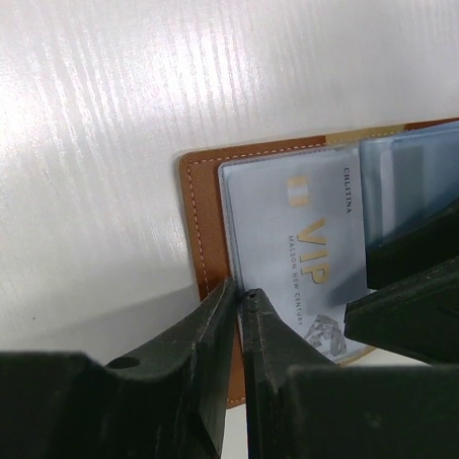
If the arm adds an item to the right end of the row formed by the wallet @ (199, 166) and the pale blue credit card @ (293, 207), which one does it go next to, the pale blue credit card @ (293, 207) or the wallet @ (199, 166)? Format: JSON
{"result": "the pale blue credit card"}
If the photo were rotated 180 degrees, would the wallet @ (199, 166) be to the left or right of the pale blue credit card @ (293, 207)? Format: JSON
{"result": "right"}
